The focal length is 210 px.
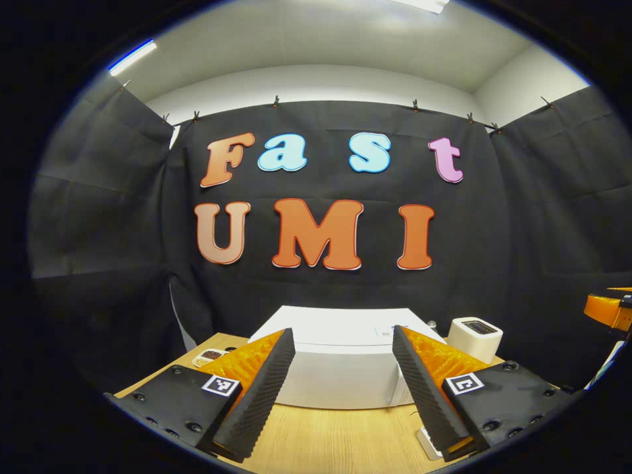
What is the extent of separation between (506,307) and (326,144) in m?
1.343

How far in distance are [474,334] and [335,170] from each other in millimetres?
900

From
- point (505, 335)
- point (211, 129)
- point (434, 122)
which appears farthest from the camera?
point (211, 129)

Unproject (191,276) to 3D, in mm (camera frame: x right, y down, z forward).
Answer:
(-684, 236, 984)

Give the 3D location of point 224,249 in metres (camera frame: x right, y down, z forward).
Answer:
(-0.422, 0.064, 0.906)

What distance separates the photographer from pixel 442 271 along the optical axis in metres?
0.810

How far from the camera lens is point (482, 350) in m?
0.387

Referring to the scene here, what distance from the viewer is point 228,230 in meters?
0.906

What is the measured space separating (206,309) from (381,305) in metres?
0.906

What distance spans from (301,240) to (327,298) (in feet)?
0.958

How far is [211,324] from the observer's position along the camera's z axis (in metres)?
0.986

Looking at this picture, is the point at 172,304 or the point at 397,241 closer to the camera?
the point at 397,241

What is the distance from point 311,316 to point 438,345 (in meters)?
0.482

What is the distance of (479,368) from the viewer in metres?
0.061

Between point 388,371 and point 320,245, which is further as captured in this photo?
point 320,245

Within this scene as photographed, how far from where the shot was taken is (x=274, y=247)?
87.3cm

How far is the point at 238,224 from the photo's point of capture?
0.897 metres

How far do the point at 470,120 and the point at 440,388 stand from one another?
152.5 centimetres

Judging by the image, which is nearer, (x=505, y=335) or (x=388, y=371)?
(x=388, y=371)

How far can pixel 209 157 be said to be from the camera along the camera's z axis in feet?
3.134

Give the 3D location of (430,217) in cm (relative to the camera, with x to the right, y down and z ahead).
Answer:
(50.6, -10.1, 83.0)

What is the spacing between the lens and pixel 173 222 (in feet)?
3.201

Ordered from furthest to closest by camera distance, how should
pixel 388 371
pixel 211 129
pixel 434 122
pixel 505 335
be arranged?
1. pixel 211 129
2. pixel 434 122
3. pixel 505 335
4. pixel 388 371
